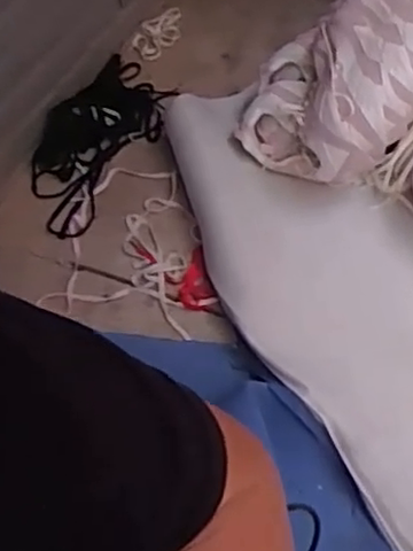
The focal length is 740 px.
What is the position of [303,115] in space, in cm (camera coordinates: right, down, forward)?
(15.1, -24.9, 112.4)

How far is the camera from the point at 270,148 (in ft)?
3.91

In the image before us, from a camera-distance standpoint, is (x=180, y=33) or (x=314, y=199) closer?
(x=314, y=199)

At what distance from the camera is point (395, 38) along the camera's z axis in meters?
1.05

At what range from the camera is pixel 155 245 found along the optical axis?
3.764 feet

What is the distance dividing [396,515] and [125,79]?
887 mm

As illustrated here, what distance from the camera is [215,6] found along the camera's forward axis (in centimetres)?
151.1

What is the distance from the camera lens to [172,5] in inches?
56.90

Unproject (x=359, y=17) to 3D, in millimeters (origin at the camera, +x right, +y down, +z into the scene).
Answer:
(231, -390, 1078)

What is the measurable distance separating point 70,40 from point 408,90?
0.56m

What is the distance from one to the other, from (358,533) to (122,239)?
540mm

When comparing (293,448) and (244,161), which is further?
(244,161)

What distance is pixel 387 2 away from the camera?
1.06 meters

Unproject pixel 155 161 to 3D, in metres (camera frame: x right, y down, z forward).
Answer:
(-0.087, -0.196, 1.255)

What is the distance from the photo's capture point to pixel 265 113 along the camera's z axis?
1.16 metres

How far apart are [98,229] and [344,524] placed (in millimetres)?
562

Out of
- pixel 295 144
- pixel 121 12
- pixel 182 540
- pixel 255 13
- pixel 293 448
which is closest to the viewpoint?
pixel 182 540

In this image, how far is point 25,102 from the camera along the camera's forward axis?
114.7 cm

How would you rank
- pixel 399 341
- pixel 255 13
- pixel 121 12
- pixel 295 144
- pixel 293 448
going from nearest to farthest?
pixel 293 448, pixel 399 341, pixel 295 144, pixel 121 12, pixel 255 13

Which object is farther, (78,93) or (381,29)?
(78,93)

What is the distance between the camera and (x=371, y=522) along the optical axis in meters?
0.91

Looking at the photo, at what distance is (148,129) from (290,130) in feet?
0.89

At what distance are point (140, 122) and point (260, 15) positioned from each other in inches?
15.71
